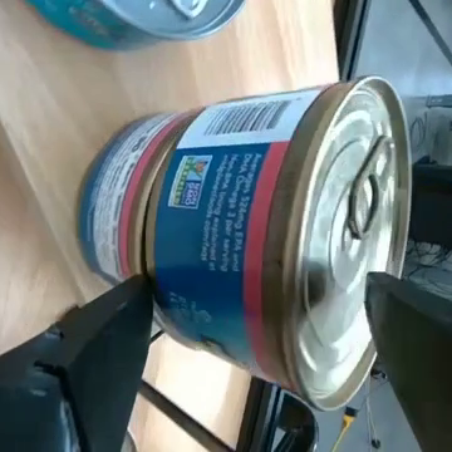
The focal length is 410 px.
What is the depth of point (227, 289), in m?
0.095
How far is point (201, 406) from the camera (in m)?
0.280
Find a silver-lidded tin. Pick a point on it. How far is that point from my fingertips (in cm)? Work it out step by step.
Where the fingertips would meet: pixel (252, 295), depth ≈ 10.9 cm
Silver-lidded tin: pixel (279, 219), depth ≈ 8.7 cm
Ahead = object depth - fingertip depth = 8.7 - 10.9 = -2.2 cm
Right of the fingertips ≈ 0.4 cm
Down from the fingertips ≈ -2.0 cm
Total distance = sqrt(ahead^2 + right^2 + down^2) = sqrt((-2.2)^2 + 0.4^2 + (-2.0)^2) = 3.0 cm
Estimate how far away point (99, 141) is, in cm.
14.7
